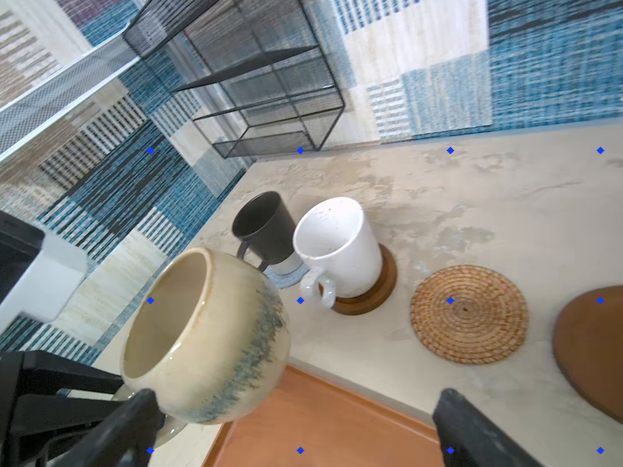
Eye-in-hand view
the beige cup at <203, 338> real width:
10.5 cm
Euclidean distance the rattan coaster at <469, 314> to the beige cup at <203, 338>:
27.2 cm
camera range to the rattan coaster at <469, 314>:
29.7 cm
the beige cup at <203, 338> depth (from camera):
14.9 cm
